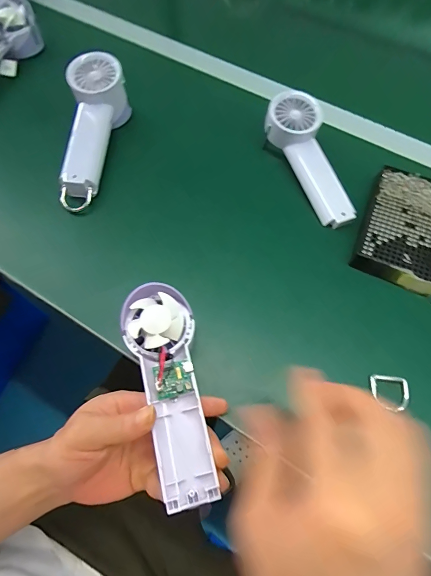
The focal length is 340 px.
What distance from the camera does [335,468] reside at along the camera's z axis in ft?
0.58

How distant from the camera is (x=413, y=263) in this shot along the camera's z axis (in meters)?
0.36

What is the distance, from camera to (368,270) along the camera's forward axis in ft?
1.18

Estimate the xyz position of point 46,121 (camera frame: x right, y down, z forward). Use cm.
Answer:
(-27.0, -26.7, 55.1)

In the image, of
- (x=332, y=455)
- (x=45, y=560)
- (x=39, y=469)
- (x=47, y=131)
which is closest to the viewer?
(x=332, y=455)

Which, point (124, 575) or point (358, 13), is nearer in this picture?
point (124, 575)

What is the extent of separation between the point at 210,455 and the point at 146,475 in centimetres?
7.3

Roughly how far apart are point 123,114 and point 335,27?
0.76 meters

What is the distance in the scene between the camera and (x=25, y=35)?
1.583ft

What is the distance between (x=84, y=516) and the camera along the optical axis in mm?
381

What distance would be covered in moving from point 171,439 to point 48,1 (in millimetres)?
687

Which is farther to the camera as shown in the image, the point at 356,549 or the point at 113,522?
the point at 113,522

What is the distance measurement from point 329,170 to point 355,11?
26.41 inches

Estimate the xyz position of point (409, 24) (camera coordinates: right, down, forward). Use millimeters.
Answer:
(426, -577, 755)

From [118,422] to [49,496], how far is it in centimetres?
10.5

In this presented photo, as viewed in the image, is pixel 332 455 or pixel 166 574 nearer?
pixel 332 455

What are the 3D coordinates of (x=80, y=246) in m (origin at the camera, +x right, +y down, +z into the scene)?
(-0.333, -0.102, 0.849)

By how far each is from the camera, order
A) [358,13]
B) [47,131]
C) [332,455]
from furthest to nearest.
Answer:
[358,13]
[47,131]
[332,455]

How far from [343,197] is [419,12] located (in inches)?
25.09

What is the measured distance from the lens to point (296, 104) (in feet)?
1.37

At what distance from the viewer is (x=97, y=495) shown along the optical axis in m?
0.30

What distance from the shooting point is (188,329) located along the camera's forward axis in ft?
1.01

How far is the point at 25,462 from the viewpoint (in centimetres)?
29.9
